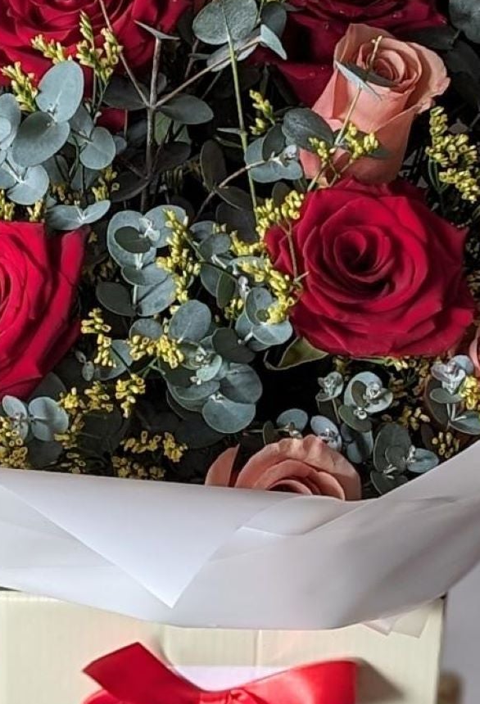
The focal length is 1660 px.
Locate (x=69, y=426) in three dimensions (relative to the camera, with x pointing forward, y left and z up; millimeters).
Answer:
(741, 76, -33)

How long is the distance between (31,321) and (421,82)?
198 millimetres

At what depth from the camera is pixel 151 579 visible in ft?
2.35

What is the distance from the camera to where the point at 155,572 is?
0.71 m

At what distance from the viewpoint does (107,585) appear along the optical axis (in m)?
0.76

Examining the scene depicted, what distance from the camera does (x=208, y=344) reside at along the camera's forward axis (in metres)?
0.74

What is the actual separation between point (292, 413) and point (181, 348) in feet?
0.22

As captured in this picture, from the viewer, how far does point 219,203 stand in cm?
79

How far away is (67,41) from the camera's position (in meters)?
0.73

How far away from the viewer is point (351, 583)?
754 mm

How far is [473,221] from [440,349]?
0.11 metres

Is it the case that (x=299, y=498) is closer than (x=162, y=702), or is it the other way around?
(x=299, y=498)

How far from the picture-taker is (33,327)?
2.30 ft

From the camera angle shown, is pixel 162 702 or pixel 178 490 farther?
pixel 162 702

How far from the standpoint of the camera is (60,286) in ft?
2.33

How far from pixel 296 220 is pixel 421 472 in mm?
137

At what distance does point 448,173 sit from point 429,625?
0.24 metres

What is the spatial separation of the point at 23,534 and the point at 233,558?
10cm

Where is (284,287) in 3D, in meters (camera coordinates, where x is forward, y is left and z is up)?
(0.70, -0.02, 0.03)

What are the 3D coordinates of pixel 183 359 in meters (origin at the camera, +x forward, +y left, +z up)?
(0.74, 0.03, 0.00)
